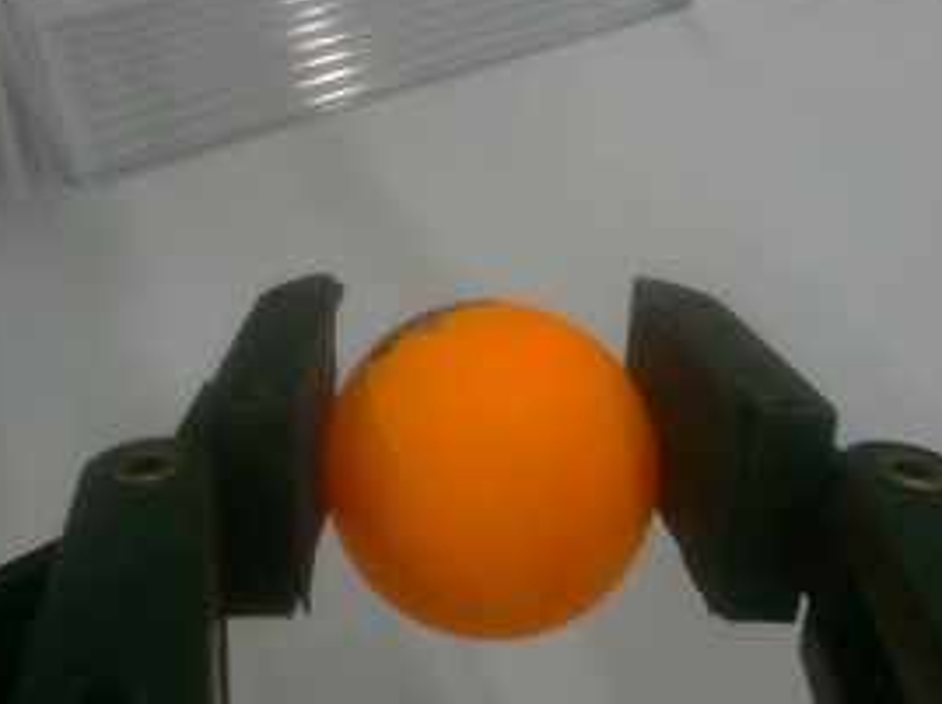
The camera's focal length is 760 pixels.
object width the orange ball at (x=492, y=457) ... 0.031 m.
